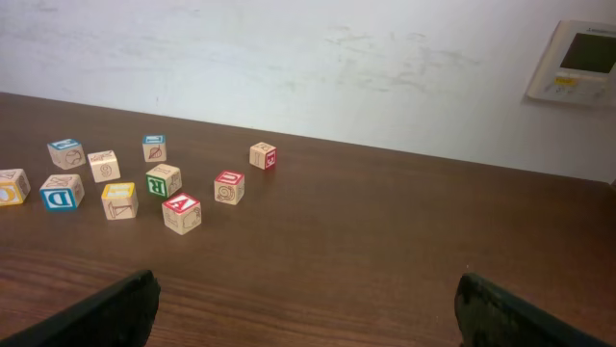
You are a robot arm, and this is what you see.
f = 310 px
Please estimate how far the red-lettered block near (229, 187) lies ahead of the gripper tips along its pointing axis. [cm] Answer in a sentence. The remaining forward travel before the fingers are even with the red-lettered block near (229, 187) is 27.9 cm.
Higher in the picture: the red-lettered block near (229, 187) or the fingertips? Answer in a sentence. The red-lettered block near (229, 187) is higher in the picture.
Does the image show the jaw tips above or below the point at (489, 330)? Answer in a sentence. The jaw tips appear above the point at (489, 330) in the image.
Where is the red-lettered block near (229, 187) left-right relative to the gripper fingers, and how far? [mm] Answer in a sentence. I need to move sideways to line up with the red-lettered block near (229, 187), and the move is 98 mm left.
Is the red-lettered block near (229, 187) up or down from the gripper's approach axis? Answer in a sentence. In the gripper's own frame, pointing straight at the red-lettered block near (229, 187) requires the gripper to move down.
